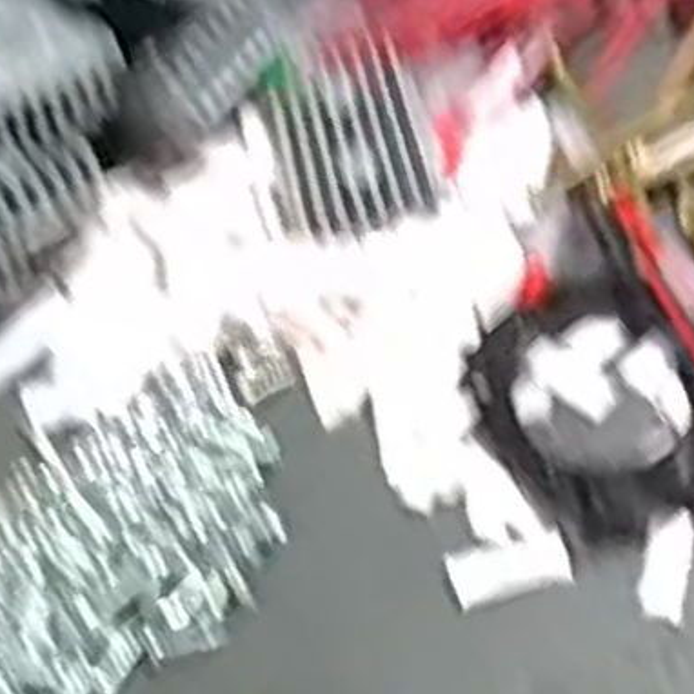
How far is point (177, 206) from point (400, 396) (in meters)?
0.070

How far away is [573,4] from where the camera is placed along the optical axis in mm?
323

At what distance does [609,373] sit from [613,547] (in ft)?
0.122

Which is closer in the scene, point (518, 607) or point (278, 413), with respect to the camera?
point (518, 607)

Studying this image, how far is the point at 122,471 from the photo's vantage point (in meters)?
0.282

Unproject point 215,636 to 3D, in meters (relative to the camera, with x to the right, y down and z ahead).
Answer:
(-0.023, 0.052, 0.268)

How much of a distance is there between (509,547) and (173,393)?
75mm

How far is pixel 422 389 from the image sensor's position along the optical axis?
28.3cm

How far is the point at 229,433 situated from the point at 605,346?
0.077m

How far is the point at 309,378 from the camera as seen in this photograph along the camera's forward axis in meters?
0.289

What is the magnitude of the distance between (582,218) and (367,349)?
0.185 ft

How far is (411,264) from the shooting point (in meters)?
0.290

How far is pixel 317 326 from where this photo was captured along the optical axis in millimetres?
289

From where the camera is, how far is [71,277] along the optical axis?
310mm

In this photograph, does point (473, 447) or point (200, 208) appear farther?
point (200, 208)

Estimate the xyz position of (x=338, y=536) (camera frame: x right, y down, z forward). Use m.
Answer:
(-0.001, 0.036, 0.275)

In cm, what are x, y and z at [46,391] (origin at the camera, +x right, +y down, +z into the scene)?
(-6.1, 0.8, 29.8)

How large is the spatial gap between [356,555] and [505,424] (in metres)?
0.037

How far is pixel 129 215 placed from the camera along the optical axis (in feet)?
1.030

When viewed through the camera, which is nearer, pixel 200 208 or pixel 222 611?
pixel 222 611

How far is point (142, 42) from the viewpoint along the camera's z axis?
0.324 meters
